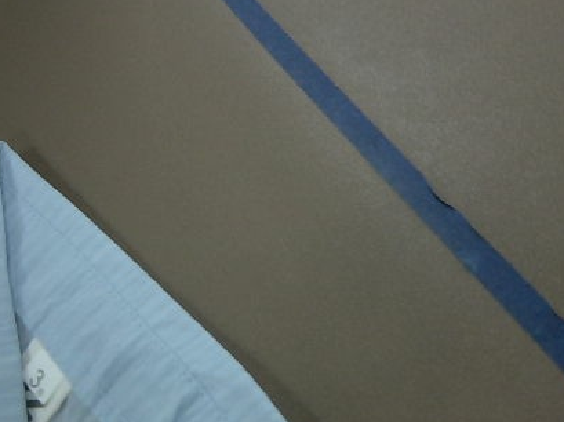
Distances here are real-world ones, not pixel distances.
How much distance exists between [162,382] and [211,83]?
11.3cm

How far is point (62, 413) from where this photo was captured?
201 mm

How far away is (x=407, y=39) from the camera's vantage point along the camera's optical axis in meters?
0.230

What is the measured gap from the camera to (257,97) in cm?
23.6

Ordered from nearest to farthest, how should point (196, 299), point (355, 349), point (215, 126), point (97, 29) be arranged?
point (355, 349), point (196, 299), point (215, 126), point (97, 29)

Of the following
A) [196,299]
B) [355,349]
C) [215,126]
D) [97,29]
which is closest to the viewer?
[355,349]

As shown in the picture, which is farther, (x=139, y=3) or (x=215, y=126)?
(x=139, y=3)

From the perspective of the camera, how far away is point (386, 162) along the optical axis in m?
0.210

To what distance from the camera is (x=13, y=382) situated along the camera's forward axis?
21.0 centimetres

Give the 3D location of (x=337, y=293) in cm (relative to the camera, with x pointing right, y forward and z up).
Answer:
(1.7, 19.5, -2.5)

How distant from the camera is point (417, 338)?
183 millimetres

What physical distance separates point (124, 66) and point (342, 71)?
0.091 m

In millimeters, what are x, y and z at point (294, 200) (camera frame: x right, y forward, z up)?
(4, 213, 3)

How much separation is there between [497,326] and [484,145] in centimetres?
5.8

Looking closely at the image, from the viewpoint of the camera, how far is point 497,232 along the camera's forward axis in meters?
0.190

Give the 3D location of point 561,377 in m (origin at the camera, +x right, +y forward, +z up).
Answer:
(0.073, 0.169, -0.043)

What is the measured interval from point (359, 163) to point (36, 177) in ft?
0.406

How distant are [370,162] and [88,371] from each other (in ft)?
0.376

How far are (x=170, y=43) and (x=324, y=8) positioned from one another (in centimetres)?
6.4

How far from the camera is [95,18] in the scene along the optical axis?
0.908 feet

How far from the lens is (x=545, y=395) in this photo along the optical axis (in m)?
0.168

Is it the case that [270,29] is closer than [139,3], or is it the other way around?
[270,29]

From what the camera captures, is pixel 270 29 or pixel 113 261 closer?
pixel 113 261
